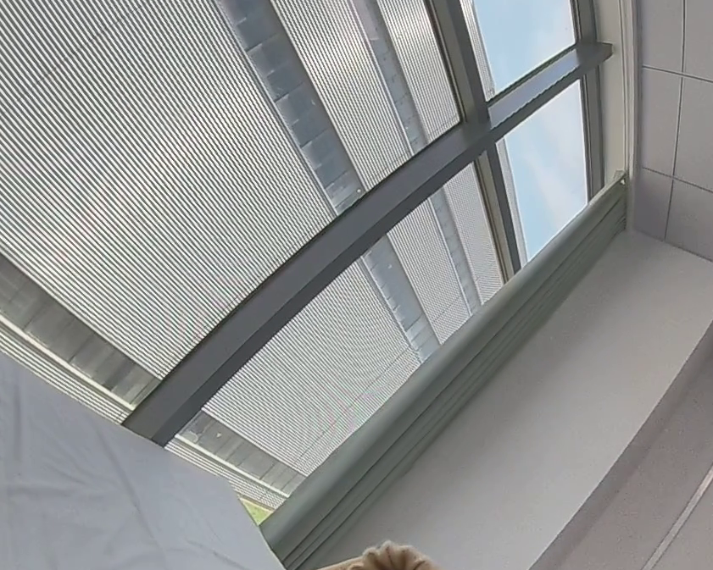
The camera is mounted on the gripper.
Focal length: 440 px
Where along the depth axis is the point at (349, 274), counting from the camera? About 159 cm.
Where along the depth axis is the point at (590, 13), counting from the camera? About 184 cm.
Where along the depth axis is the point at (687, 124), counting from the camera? About 178 cm.
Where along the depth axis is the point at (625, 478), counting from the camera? About 210 cm.
